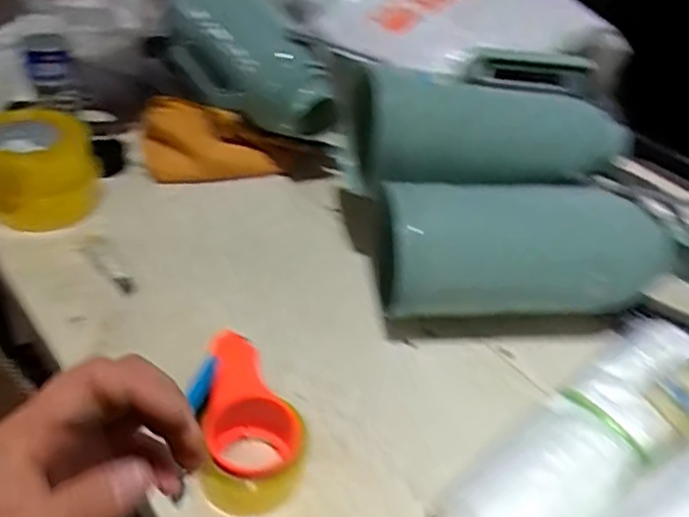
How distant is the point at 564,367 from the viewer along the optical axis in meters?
0.711

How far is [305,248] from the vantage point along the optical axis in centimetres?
84.2

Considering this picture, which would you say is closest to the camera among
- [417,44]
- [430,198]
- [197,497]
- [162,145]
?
[197,497]

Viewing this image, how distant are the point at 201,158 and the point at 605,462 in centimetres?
65.3

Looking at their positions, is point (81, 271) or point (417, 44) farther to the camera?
point (417, 44)

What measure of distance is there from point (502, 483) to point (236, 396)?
9.90 inches

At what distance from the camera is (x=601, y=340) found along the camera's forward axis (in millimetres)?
767

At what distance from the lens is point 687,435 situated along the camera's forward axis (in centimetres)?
62.4

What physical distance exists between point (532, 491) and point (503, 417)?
0.290ft

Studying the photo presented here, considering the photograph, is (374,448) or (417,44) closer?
(374,448)

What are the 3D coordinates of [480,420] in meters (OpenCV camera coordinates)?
(0.135, 0.161, 0.647)

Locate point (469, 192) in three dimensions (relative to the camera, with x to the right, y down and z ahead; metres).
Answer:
(0.142, -0.074, 0.739)

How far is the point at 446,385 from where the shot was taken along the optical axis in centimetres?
67.9

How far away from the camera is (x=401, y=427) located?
2.079ft

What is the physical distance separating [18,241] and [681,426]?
2.454ft

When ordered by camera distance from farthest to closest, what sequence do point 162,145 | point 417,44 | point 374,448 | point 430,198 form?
point 417,44, point 162,145, point 430,198, point 374,448

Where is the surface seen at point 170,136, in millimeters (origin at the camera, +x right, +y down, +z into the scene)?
(-243, -170, 912)

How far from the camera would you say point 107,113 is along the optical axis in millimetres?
1009

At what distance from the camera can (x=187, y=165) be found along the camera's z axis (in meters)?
0.941

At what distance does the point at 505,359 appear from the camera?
74.3 cm

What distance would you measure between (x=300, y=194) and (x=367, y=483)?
18.00 inches

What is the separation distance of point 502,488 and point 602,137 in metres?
0.483
